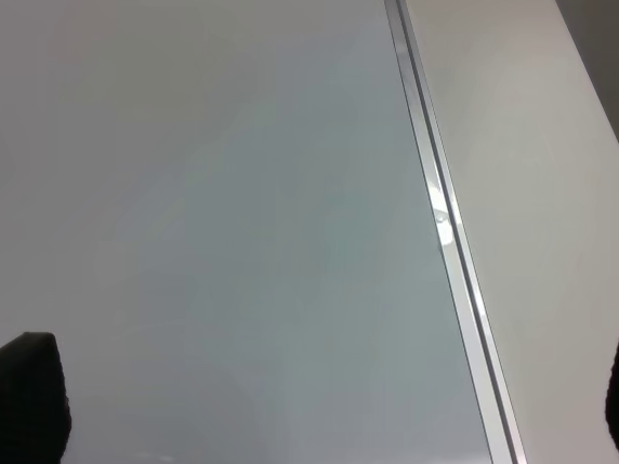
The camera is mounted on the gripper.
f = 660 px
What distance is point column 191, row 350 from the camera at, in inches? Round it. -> 16 in
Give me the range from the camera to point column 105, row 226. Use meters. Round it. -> 0.45 m
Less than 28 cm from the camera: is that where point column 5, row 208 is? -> no
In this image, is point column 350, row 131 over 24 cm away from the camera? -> yes
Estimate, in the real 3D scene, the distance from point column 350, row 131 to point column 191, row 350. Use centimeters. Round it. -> 21 cm
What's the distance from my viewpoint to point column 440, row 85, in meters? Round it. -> 0.52 m
